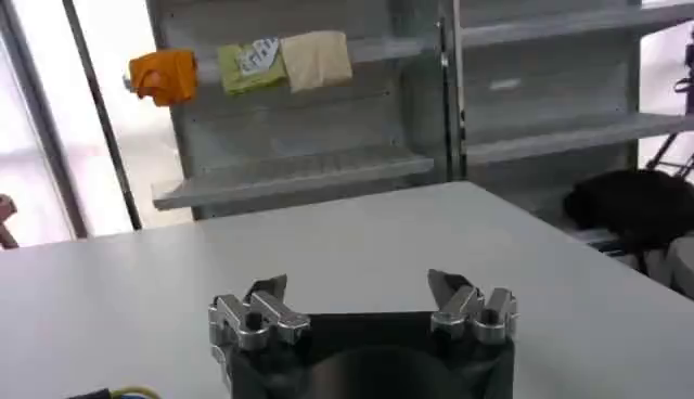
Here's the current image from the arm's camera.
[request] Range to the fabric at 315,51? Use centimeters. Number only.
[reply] 105.8
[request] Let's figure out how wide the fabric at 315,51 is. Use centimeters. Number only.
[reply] 18.9
